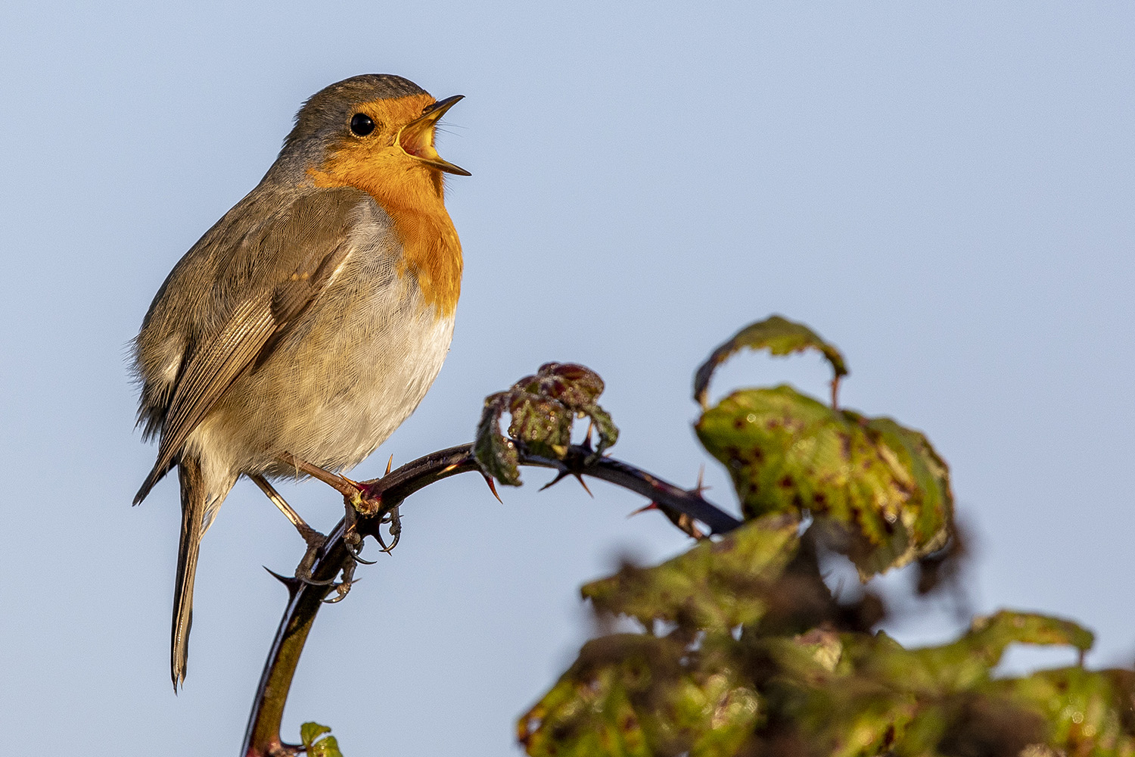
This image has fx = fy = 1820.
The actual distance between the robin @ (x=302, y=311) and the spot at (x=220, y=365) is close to 0.7 inches.
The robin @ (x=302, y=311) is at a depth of 12.2 inches.
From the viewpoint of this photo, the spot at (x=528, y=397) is 6.8 inches away.
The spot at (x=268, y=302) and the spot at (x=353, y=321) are 0.7 inches apart.
